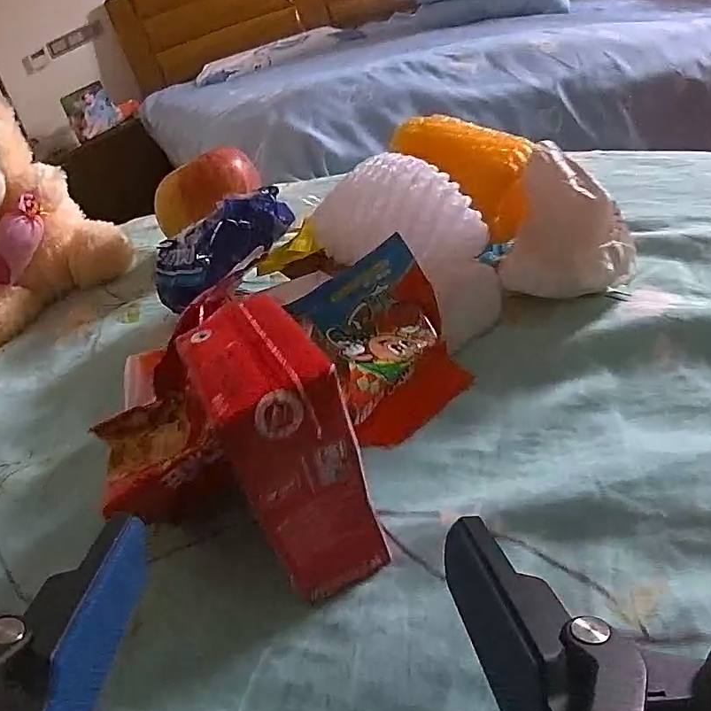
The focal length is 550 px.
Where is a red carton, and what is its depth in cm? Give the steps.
Pixel: (268, 390)
Opposite edges: (234, 473), (346, 414)
Span in the image = √((346 − 234)² + (473 − 414)²) = 127 px
Real span ≈ 3.0 cm
Distance from the camera = focal length × real span / span in the image = 550 × 3.0 / 127 = 13.0 cm
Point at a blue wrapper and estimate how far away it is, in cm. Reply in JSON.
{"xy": [243, 226], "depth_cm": 30.3}
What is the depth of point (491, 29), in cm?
114.9
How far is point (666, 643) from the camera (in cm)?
11.1
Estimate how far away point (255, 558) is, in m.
0.189
